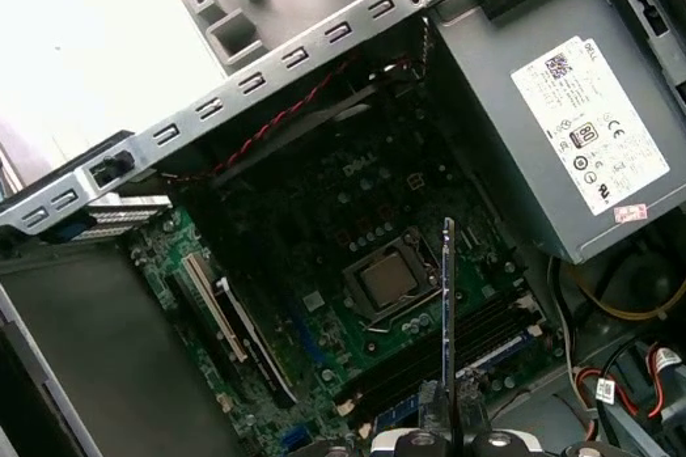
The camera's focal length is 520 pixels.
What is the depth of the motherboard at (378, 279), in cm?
38.7
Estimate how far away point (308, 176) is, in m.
0.384
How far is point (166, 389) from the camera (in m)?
0.342
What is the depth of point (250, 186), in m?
0.303
